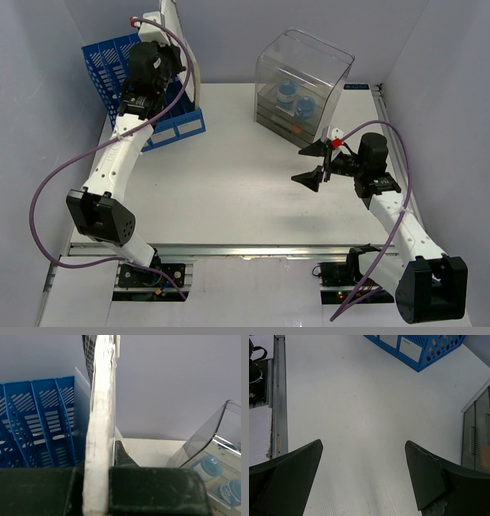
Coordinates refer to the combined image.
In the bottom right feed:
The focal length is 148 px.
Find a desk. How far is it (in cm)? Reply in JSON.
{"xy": [354, 391], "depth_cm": 46.4}
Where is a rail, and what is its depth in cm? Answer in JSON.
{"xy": [279, 391], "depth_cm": 47.6}
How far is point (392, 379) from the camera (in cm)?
49.3
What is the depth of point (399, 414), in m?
0.420
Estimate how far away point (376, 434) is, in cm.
38.7
